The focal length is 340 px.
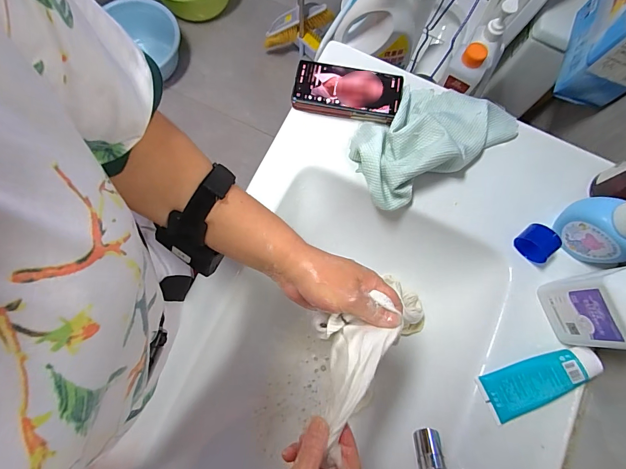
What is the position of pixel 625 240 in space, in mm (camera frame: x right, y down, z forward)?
(368, 7, 406)

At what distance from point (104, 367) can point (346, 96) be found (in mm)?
448

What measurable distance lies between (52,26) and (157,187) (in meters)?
0.141

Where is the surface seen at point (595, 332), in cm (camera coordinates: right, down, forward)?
(31.9, 11.0, 38.9)

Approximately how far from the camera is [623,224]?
1.313ft

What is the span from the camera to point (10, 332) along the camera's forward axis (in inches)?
5.73

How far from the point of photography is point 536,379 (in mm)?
431

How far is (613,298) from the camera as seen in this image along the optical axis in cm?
35.6

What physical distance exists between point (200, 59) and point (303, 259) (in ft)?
4.716

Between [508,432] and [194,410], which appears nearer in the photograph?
[508,432]

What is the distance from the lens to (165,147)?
1.007 feet

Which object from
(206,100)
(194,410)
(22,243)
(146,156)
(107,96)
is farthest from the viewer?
(206,100)

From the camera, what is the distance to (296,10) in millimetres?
1273

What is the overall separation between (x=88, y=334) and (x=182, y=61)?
1556 mm

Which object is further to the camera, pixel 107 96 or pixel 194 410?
pixel 194 410

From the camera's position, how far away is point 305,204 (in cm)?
53.8

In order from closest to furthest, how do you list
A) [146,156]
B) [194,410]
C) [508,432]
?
[146,156], [508,432], [194,410]

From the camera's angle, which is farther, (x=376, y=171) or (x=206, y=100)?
(x=206, y=100)

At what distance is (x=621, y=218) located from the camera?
40.1 cm

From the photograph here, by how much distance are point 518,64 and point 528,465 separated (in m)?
0.850

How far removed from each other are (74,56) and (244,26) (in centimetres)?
152.9

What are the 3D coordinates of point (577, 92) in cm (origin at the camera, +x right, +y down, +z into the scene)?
(51.6, -27.7, 67.2)

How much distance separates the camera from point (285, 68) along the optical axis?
147.0 centimetres
